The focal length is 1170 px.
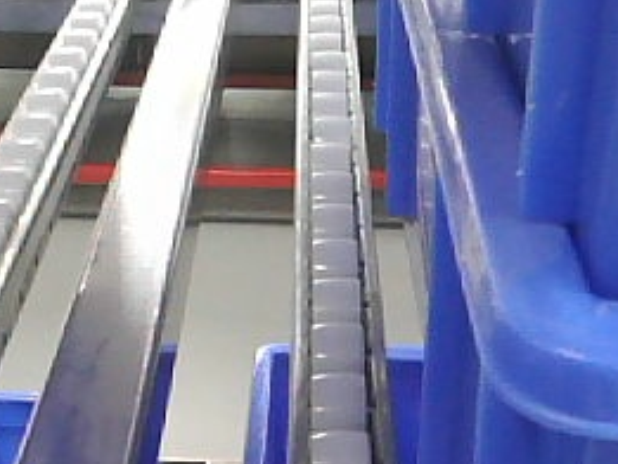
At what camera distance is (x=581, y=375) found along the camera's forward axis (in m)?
0.185

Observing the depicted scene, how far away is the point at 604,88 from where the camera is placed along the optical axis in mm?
202

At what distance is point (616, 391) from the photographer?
184mm

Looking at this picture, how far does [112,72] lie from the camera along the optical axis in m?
0.829

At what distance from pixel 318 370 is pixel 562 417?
285mm

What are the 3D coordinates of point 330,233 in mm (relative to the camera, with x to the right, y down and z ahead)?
(10, 1, 586)

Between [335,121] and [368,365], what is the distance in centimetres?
27.3

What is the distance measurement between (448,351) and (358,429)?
0.337 feet

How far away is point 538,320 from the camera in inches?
7.61

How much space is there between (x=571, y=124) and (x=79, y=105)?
1.879 feet

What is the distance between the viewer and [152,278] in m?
0.508

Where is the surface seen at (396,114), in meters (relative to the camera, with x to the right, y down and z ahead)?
(0.047, -0.064, 0.641)

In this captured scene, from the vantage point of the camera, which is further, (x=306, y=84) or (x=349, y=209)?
(x=306, y=84)

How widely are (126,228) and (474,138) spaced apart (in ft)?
1.075

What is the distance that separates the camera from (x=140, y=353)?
446 millimetres

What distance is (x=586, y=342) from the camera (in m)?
0.188

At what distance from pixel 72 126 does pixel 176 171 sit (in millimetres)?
132

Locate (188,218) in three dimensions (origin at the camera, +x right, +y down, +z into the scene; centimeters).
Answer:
(-6.0, -0.7, 58.1)

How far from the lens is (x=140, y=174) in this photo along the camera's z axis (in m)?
0.615
